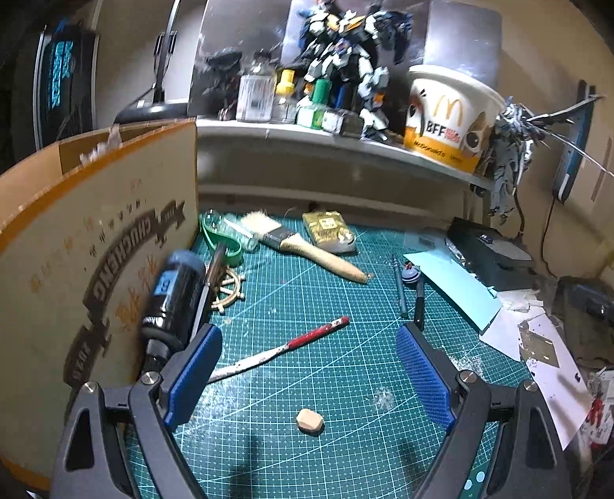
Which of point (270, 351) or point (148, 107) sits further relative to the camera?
point (148, 107)

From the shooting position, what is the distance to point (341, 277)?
29.1 cm

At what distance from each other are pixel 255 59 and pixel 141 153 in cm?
23.3

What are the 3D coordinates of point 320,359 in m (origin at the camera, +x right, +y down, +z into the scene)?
(0.011, 0.094, 0.196)

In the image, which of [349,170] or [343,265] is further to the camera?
[349,170]

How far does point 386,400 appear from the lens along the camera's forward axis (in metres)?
0.166

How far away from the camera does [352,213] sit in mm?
438

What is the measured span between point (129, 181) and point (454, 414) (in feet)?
0.690

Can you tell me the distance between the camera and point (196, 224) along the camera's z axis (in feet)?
0.985

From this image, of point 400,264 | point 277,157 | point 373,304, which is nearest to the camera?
point 373,304

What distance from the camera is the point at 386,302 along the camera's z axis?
0.265 m

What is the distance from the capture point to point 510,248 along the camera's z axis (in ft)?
1.125

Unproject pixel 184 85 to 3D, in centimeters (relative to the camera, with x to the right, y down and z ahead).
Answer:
(-24.4, -33.1, 36.3)

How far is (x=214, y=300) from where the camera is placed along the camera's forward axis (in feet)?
0.738

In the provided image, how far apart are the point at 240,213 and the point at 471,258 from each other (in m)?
0.409

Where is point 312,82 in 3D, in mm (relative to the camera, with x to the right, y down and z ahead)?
(7, -250, 305)

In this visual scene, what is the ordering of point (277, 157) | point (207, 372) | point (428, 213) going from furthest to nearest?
1. point (428, 213)
2. point (277, 157)
3. point (207, 372)

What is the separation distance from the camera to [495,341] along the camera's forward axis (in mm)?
228

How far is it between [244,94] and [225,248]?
209mm

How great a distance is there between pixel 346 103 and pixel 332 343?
325 mm

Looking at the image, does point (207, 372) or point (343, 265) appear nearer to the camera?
point (207, 372)

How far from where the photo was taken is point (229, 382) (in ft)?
0.537

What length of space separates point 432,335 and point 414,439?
12.3 cm
